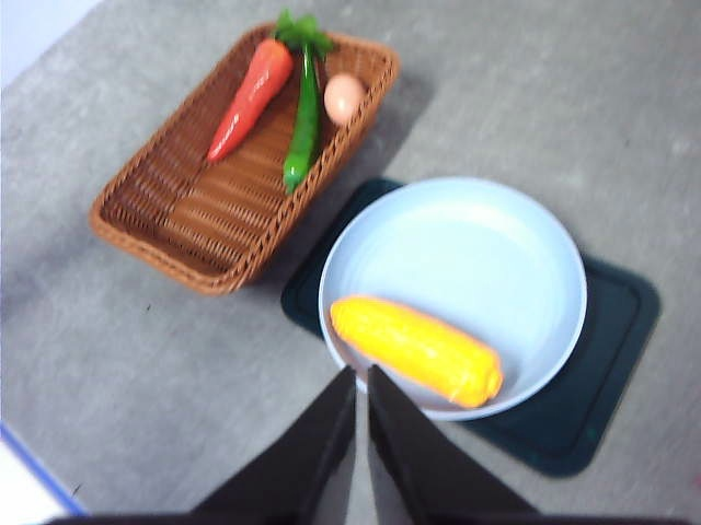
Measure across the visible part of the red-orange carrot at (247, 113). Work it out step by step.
Actual size: about 12.6 cm
Opposite edges: (229, 153), (282, 43)
Size in the image = sqrt((282 - 229)^2 + (153 - 43)^2) = 122 px
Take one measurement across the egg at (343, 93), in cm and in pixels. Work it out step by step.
Actual size: about 5.2 cm
Opposite edges: (331, 120), (353, 75)
Size in the image = sqrt((353 - 331)^2 + (120 - 75)^2) = 50 px
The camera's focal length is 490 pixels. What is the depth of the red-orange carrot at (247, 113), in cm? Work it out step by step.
Distance = focal length * actual size / size in the image = 490 * 12.6 / 122 = 50.6 cm
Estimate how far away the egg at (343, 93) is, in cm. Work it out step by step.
Distance = focal length * actual size / size in the image = 490 * 5.2 / 50 = 51.0 cm
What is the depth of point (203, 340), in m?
0.437
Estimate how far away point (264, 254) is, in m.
0.397
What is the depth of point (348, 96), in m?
0.479
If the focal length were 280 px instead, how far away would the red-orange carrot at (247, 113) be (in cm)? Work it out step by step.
Distance = focal length * actual size / size in the image = 280 * 12.6 / 122 = 28.9 cm
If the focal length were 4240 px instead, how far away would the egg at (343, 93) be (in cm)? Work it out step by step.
Distance = focal length * actual size / size in the image = 4240 * 5.2 / 50 = 441.0 cm
